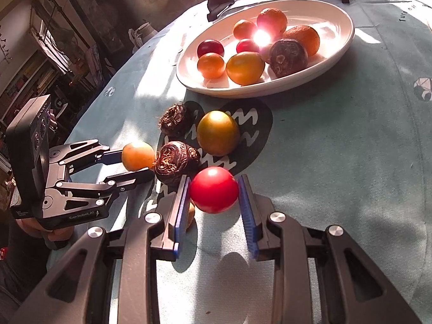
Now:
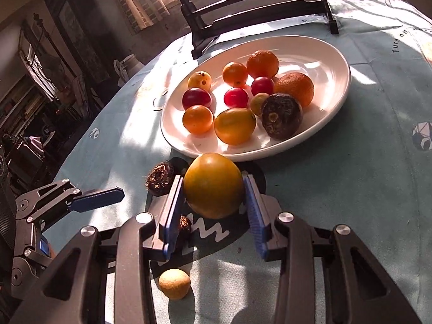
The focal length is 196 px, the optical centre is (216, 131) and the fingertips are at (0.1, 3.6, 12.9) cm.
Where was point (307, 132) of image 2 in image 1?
[312, 70]
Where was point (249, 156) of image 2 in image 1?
[258, 90]
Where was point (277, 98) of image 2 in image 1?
[284, 42]
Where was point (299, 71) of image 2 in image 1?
[306, 25]
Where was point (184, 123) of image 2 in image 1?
[198, 68]
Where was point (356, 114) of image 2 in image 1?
[360, 66]
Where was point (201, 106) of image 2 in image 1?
[215, 54]
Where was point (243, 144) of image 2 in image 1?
[253, 83]
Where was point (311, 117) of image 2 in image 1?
[316, 63]
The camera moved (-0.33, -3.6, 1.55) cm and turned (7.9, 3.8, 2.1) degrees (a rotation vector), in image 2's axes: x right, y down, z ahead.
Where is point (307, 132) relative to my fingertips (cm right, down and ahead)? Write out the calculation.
In image 1: (312, 70)
Lens distortion: too large to triangulate
Depth by eye ~ 14.4 cm
Right of the camera ~ 7.3 cm
Down from the camera ~ 0.1 cm
From the fingertips = (right, down, depth) - fingertips = (7.3, 0.1, 14.4) - (0.1, 3.6, 12.9) = (7.2, -3.5, 1.5) cm
Between the fingers? no
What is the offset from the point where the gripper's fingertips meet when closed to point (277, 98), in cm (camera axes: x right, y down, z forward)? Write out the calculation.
In image 1: (284, 42)
Lens distortion: too large to triangulate
Depth by eye ~ 17.4 cm
Right of the camera ~ 5.7 cm
Down from the camera ~ -3.1 cm
From the fingertips = (right, down, depth) - fingertips = (5.7, -3.1, 17.4) - (0.1, 3.6, 12.9) = (5.6, -6.7, 4.5) cm
Between the fingers? no
